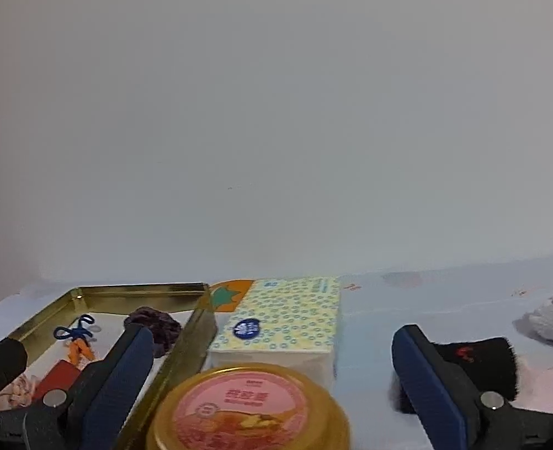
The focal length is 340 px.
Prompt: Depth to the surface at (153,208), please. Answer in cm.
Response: 49.7 cm.

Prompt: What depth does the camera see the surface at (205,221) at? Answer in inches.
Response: 19.2 in.

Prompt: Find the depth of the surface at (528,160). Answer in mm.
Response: 378 mm.

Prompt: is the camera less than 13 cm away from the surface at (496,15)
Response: Nope.

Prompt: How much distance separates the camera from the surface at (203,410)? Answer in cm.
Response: 16.8 cm.

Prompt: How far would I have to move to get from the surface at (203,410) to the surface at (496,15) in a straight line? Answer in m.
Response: 0.549 m.

